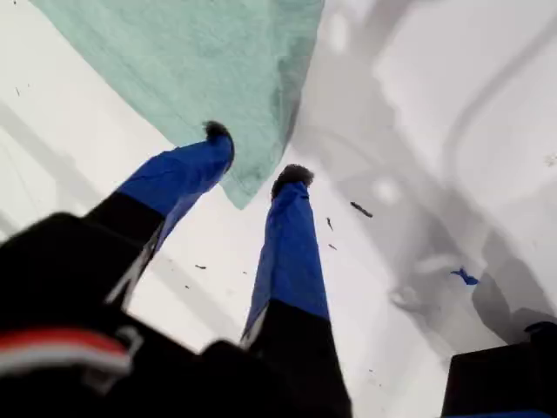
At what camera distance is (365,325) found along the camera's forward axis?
0.971 feet

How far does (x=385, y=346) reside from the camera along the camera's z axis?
11.60 inches

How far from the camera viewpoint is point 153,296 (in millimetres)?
404

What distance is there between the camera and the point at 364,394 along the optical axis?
32.1 centimetres

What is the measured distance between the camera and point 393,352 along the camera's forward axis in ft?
0.96

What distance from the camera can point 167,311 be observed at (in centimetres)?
40.4

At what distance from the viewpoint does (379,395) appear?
31.3 cm
